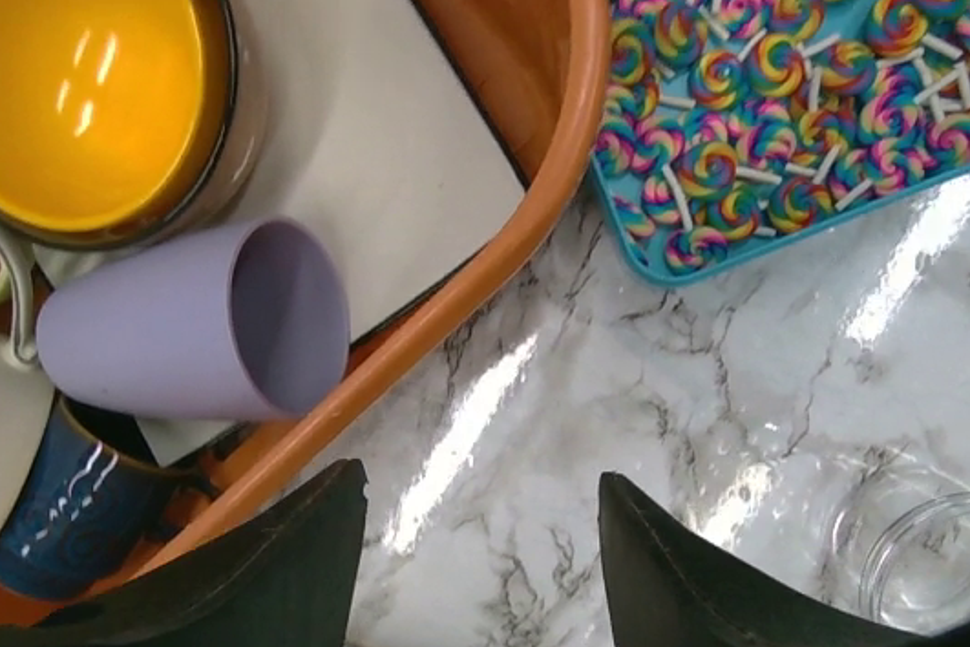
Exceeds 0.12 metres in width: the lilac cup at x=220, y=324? No
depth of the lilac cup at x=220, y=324 9.4 inches
